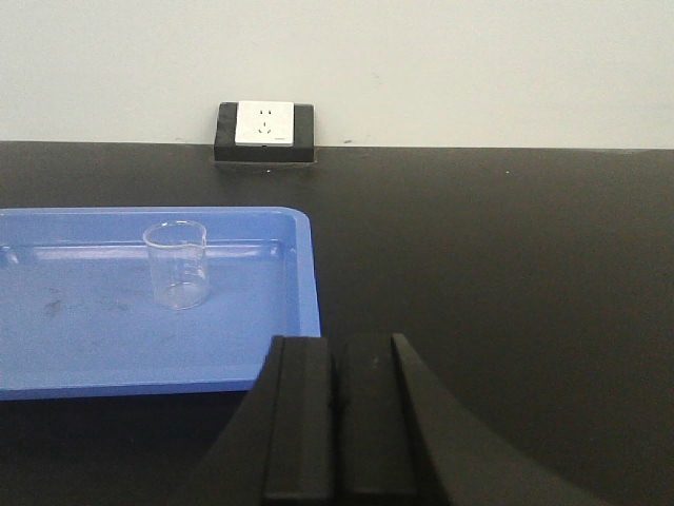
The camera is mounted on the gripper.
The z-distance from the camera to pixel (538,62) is 0.80 m.
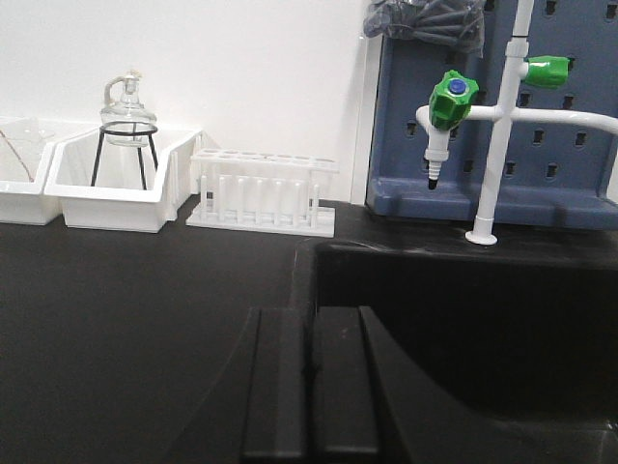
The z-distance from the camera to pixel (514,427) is 0.72 m.
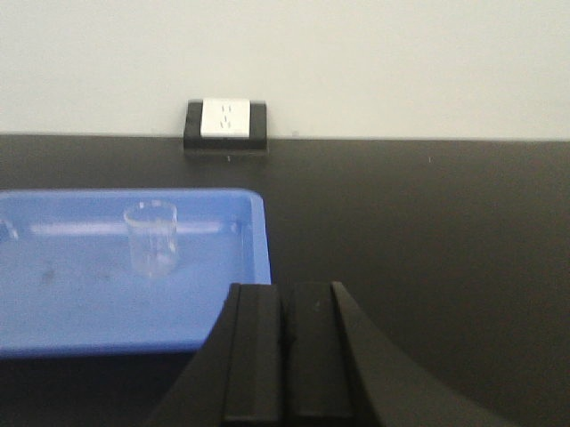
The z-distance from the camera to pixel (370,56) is 0.80 m.
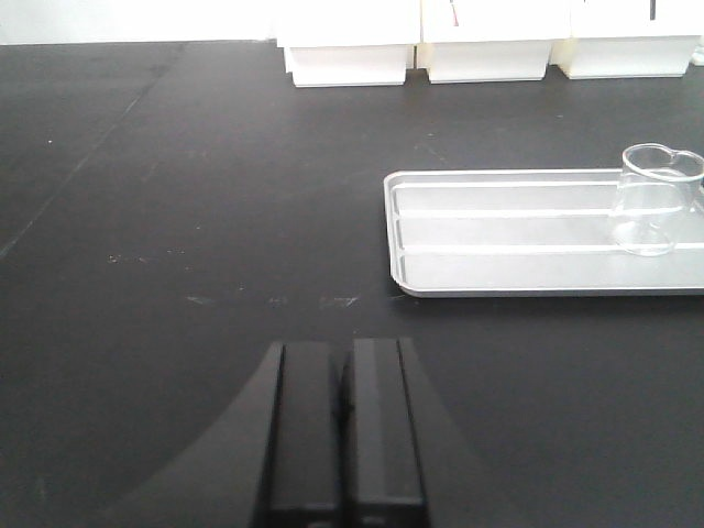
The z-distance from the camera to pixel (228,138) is 0.53 m.
